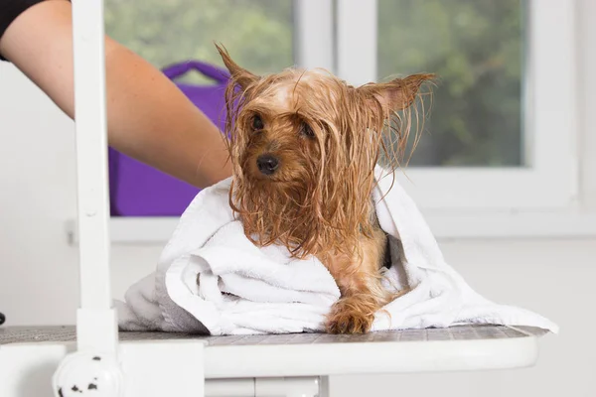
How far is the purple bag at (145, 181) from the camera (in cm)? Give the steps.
Endpoints: (198, 60), (137, 217)
Real size ≈ 24.1 cm
Size in pixels = √((198 - 137)² + (217 - 60)²) = 168 px
Focal length ≈ 1540 px
Depth = focal length × real size / size in pixels = 1540 × 24.1 / 168 = 220.9 cm
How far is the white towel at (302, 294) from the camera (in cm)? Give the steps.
Endpoints: (118, 324), (552, 322)
Real size ≈ 37.2 cm
Size in pixels = √((552 - 118)² + (324 - 322)²) = 434 px
Depth = focal length × real size / size in pixels = 1540 × 37.2 / 434 = 132.0 cm
